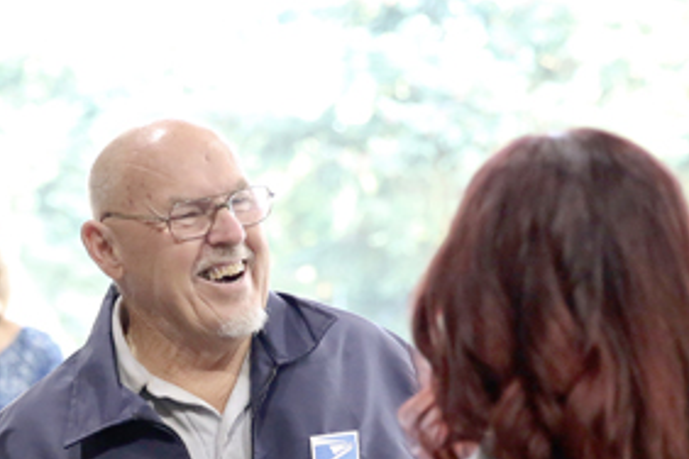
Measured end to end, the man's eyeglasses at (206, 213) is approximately 0.19 metres.
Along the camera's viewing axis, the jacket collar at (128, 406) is 2.24 metres out.
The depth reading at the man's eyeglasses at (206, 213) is 2.44 metres.
